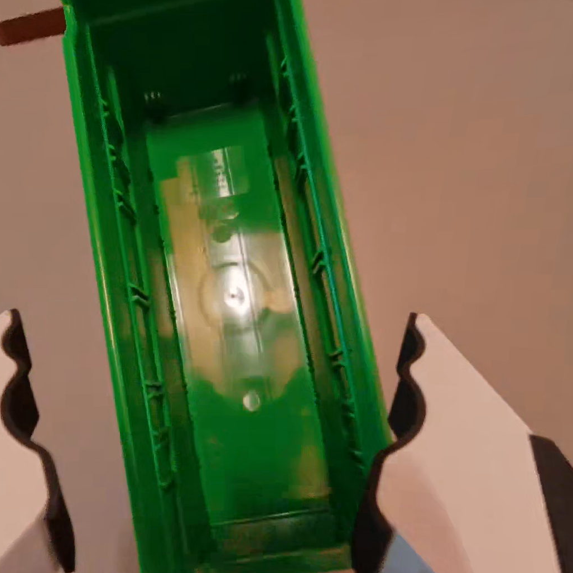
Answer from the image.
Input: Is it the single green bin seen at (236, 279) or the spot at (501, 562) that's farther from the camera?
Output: The single green bin seen at (236, 279)
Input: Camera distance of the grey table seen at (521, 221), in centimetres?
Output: Around 30.7 cm
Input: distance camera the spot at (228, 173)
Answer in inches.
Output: Around 11.8 in
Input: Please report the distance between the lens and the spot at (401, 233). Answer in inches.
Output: Around 11.8 in
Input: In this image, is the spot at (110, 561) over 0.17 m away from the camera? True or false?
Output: True
